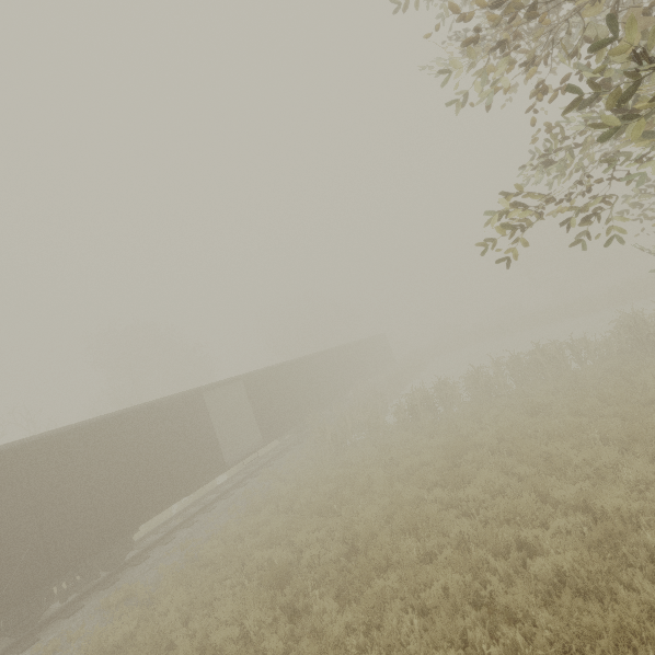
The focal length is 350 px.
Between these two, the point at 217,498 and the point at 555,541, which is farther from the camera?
the point at 217,498

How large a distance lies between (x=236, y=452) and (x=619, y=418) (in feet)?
52.6

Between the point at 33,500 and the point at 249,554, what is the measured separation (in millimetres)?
5929

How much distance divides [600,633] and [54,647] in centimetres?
1137

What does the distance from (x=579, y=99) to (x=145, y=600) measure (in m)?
13.4

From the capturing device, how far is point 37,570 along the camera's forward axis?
9.24 metres

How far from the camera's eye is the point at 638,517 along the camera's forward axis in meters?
5.81

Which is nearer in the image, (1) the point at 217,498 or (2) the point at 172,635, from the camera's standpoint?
(2) the point at 172,635

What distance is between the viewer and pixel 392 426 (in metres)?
17.1

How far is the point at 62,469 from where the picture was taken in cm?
1045

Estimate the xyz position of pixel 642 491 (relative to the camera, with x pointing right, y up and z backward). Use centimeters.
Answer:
(595, -309, -654)

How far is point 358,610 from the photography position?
615cm

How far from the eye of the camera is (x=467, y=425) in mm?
13328

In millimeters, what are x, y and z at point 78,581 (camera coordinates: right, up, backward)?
(-7370, -7514, -10707)

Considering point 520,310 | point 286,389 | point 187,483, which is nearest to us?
point 187,483

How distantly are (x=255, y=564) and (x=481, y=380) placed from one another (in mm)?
12487

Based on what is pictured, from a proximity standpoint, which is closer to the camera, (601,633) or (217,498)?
(601,633)

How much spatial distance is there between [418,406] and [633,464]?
1103 cm

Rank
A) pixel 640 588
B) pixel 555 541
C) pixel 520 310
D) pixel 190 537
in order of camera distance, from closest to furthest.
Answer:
1. pixel 640 588
2. pixel 555 541
3. pixel 190 537
4. pixel 520 310

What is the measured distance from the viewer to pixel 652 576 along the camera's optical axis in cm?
474

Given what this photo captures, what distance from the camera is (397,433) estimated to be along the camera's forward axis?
1595 cm
